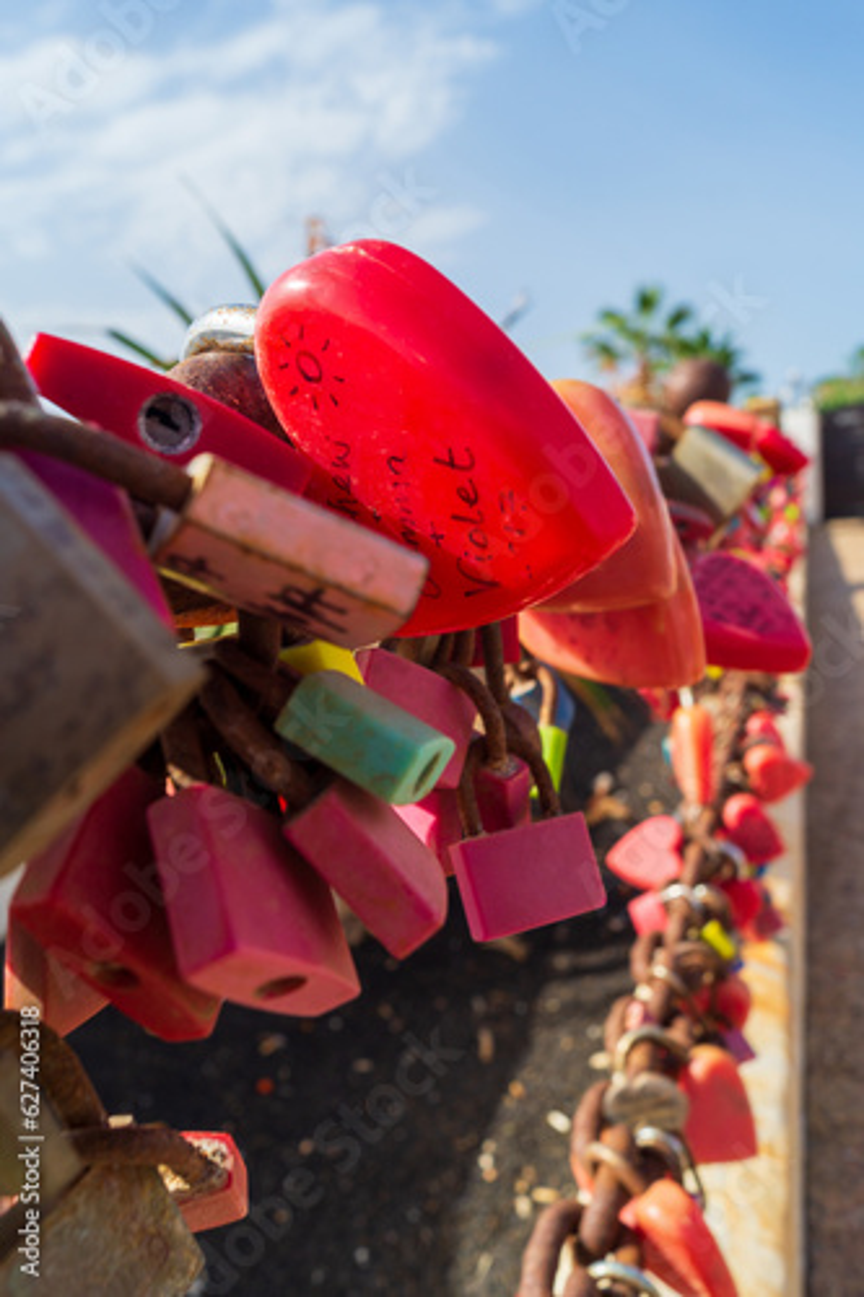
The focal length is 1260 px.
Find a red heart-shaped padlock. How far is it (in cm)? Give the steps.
Location: (437, 431)
Endpoints: (291, 271), (566, 582)
Size in the image = √((566 - 291)² + (582 - 271)²) = 415 px
Actual size ≈ 6.2 cm
Depth = focal length × actual size / size in the image = 1260 × 6.2 / 415 = 18.8 cm
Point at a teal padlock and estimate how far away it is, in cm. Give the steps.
Location: (346, 727)
Endpoints: (214, 654), (439, 776)
Size in the image = √((439 - 214)² + (776 - 654)²) = 256 px
Actual size ≈ 3.3 cm
Depth = focal length × actual size / size in the image = 1260 × 3.3 / 256 = 16.2 cm
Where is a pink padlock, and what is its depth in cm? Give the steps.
Location: (115, 914)
Endpoints: (79, 821), (164, 1038)
Size in the image = √((164 - 79)² + (1038 - 821)²) = 233 px
Actual size ≈ 2.9 cm
Depth = focal length × actual size / size in the image = 1260 × 2.9 / 233 = 15.7 cm
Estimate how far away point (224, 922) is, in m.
0.152
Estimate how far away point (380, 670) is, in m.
0.212
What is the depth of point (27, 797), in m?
0.125
